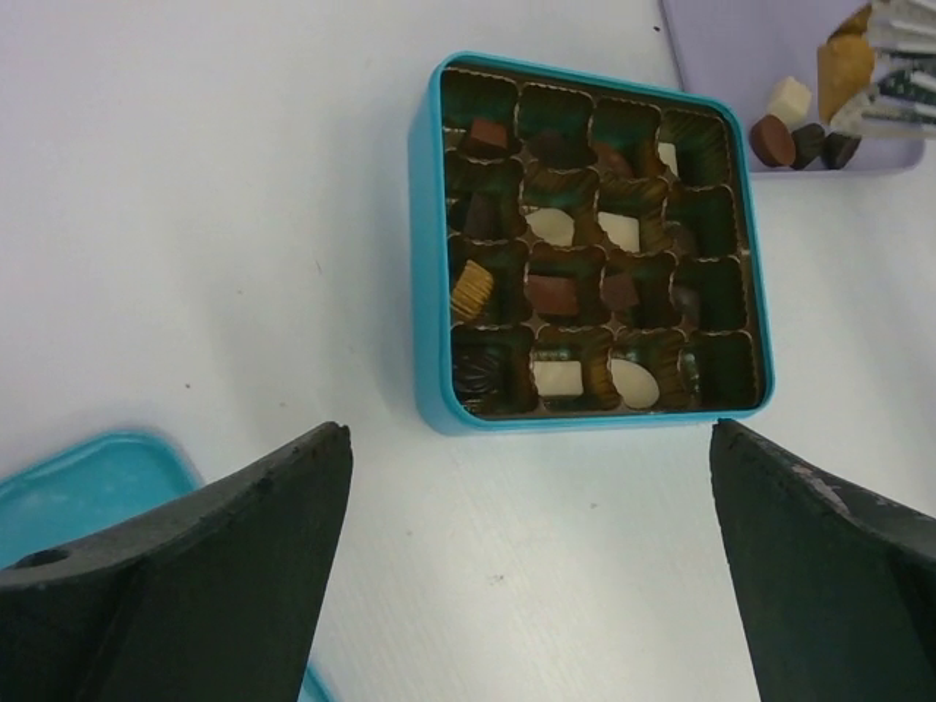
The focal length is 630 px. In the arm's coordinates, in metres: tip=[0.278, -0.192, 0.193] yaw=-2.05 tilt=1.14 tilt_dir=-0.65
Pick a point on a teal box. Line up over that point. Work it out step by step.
Teal box: at (610, 152)
Spot straight below the gripper: (402, 468)
Offset right in the image ≈ 0.105 m
Offset up in the image ≈ 0.177 m
Image right, in the arm's axes = (cos(yaw), sin(yaw)) = (cos(-2.05), sin(-2.05)) = (-0.461, -0.887)
Image up, in the arm's axes = (-sin(yaw), cos(yaw)) = (0.887, -0.461)
Move = offset right × image right + offset up × image up = 0.105 × (-0.461, -0.887) + 0.177 × (0.887, -0.461) = (0.109, -0.175) m
Target = tip + move = (0.278, -0.192) + (0.109, -0.175) = (0.387, -0.367) m
Distance to move = √(0.109² + (-0.175)²) = 0.206 m
Lined up before the move (within 0.02 m)? 0.206 ≥ 0.02, so no
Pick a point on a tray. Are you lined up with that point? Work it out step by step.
Tray: at (114, 476)
Spot straight below the gripper: (402, 468)
Offset right in the image ≈ -0.122 m
Offset up in the image ≈ -0.005 m
Image right, in the arm's axes = (cos(yaw), sin(yaw)) = (cos(-2.05), sin(-2.05)) = (-0.461, -0.887)
Image up, in the arm's axes = (-sin(yaw), cos(yaw)) = (0.887, -0.461)
Move = offset right × image right + offset up × image up = -0.122 × (-0.461, -0.887) + (-0.005) × (0.887, -0.461) = (0.052, 0.111) m
Target = tip + move = (0.278, -0.192) + (0.052, 0.111) = (0.330, -0.081) m
Distance to move = √(0.052² + 0.111²) = 0.123 m
Lined up (within 0.02 m)? 0.123 ≥ 0.02, so no
